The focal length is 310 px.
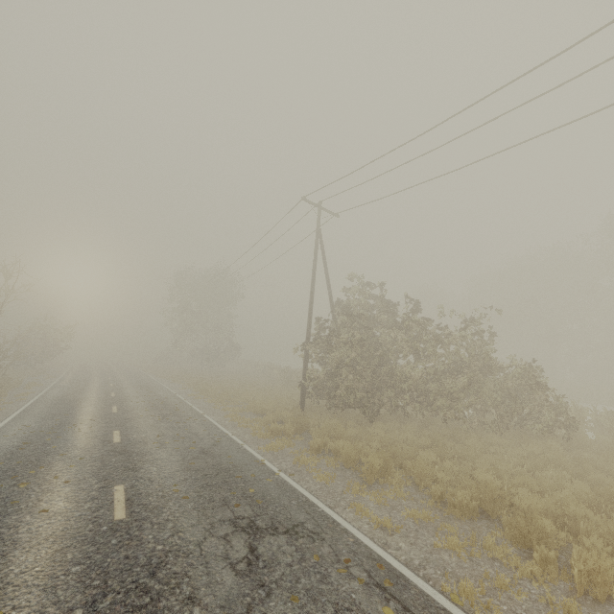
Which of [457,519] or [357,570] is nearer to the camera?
[357,570]

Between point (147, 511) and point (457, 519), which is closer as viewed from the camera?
point (147, 511)

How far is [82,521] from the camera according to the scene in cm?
530

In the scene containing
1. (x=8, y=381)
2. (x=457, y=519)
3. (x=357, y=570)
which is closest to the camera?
(x=357, y=570)

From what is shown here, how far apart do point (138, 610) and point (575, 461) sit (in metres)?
12.3

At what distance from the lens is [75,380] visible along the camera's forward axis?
2500cm

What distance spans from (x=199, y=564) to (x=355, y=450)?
5656 mm

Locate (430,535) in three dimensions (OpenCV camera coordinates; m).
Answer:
(2.32, 4.31, 5.79)

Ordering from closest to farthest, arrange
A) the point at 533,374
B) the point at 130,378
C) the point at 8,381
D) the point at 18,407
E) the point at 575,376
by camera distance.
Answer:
the point at 533,374
the point at 18,407
the point at 8,381
the point at 130,378
the point at 575,376

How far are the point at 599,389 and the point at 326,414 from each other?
85.6 feet

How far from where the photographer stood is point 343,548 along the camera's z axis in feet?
16.4

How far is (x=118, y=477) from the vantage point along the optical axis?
7.08 metres

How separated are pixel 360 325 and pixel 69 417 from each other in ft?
43.3

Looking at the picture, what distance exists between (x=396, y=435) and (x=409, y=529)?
6.02 meters

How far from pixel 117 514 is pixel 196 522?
57.7 inches

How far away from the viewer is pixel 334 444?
33.8ft

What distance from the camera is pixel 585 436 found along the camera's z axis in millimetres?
11742

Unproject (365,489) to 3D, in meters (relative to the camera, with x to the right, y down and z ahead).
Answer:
(1.44, 4.55, 7.64)

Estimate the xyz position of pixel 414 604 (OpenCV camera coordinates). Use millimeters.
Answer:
(1384, 3819, 3936)

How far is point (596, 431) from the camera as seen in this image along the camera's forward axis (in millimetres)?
14539

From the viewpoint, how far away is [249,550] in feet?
15.6

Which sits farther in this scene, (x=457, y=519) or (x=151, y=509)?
(x=457, y=519)
